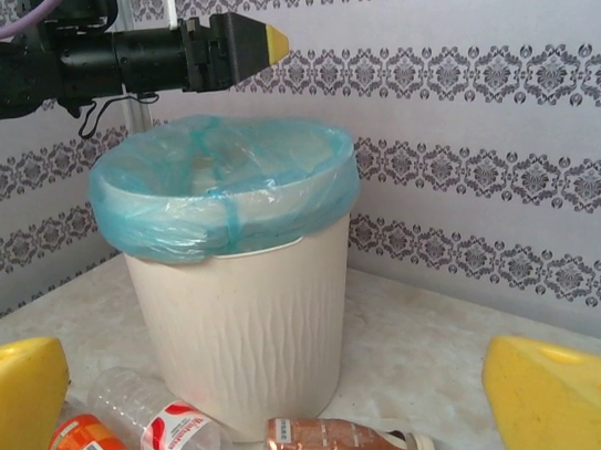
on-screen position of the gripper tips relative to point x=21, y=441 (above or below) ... above
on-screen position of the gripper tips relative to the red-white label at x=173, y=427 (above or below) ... above
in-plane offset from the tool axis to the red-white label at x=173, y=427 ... left by 10 centimetres; down by 32 centimetres
